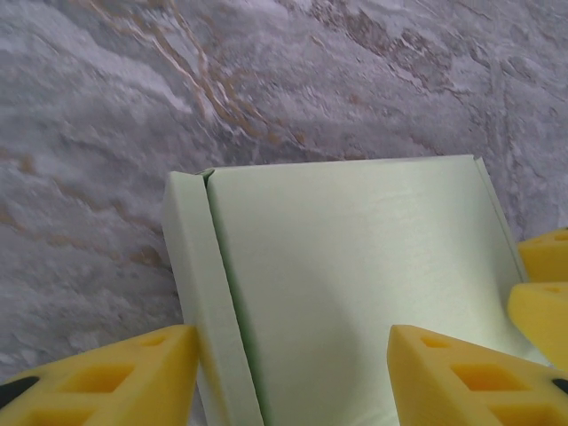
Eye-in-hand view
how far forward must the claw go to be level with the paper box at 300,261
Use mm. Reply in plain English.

The fingertips would draw even with the paper box at 300,261 after a forward move of 18 millimeters.

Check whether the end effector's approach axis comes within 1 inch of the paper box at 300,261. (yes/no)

Yes

